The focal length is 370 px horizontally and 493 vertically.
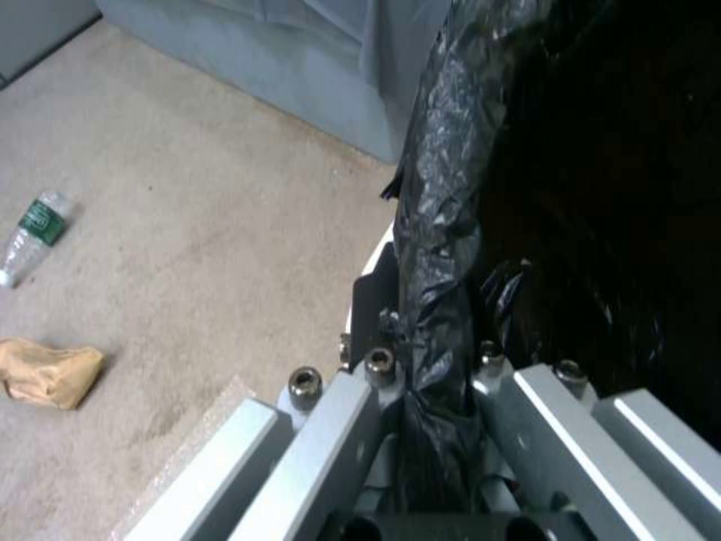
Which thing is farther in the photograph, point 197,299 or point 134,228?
point 134,228

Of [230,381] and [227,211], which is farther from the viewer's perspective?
[227,211]

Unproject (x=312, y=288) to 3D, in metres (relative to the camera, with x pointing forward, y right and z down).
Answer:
(0.556, -0.074, 0.015)

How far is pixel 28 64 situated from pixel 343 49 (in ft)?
4.71

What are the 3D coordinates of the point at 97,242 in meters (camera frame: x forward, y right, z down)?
(0.750, -0.546, -0.051)

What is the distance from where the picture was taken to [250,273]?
23.80 inches

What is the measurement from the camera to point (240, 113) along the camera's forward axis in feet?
2.79

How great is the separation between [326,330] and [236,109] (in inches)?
21.94

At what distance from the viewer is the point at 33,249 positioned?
2.456 feet

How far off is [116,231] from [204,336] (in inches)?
13.99

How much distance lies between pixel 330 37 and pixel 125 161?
0.61 metres

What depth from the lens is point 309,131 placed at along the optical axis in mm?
751

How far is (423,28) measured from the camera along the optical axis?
462mm

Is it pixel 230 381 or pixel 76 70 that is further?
pixel 76 70

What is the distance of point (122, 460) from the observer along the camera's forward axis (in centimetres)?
49.5

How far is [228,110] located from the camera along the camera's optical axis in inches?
34.32

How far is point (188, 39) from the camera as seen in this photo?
93.9cm
